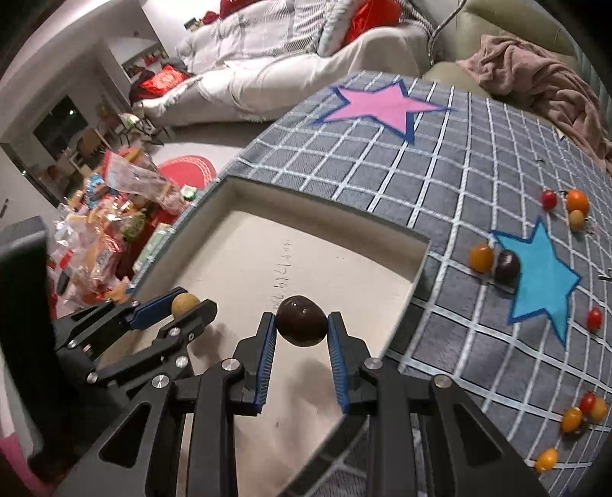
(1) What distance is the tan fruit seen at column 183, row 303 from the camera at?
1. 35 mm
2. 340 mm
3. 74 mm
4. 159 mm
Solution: 4
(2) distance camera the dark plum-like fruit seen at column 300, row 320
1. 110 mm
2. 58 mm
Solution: 1
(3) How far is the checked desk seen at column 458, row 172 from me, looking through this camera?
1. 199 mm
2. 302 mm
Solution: 1
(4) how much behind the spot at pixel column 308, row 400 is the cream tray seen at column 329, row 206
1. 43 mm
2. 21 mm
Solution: 1
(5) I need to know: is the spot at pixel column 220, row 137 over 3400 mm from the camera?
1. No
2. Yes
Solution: 1
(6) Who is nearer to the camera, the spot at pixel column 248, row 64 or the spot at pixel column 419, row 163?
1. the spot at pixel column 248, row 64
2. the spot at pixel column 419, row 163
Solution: 2
